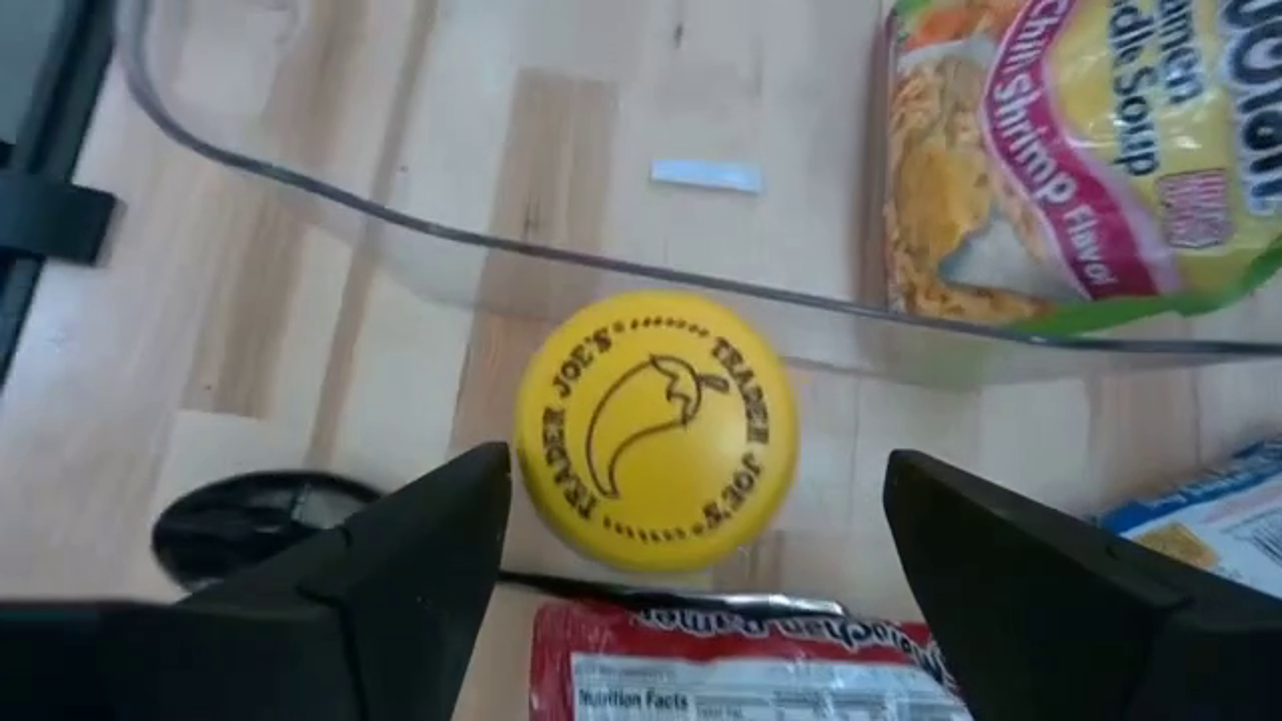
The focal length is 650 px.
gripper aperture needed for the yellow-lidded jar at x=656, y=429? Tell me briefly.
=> Probably around 4.7 centimetres.
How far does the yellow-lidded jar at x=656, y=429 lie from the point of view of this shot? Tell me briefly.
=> 10.7 centimetres from the camera.
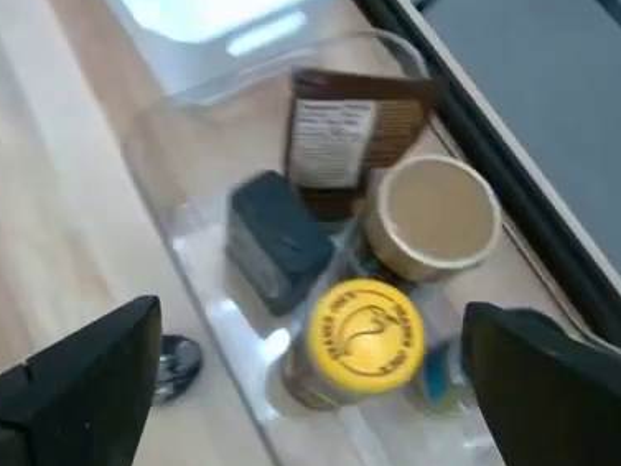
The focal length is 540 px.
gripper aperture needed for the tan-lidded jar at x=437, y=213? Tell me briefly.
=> Probably around 6.3 centimetres.
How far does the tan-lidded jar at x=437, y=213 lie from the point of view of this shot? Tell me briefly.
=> 25.0 centimetres from the camera.
